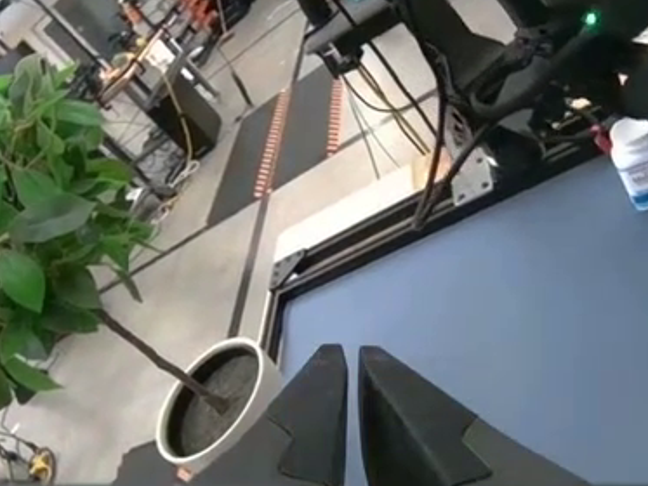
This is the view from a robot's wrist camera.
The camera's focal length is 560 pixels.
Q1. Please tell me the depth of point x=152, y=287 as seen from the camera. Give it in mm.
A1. 3435 mm

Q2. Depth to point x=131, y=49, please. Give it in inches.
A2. 182.3 in

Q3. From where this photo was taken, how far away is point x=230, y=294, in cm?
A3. 274.8 cm

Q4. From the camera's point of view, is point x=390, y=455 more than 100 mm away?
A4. no

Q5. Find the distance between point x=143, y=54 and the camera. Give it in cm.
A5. 463.0 cm

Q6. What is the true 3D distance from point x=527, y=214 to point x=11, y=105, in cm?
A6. 51.1 cm

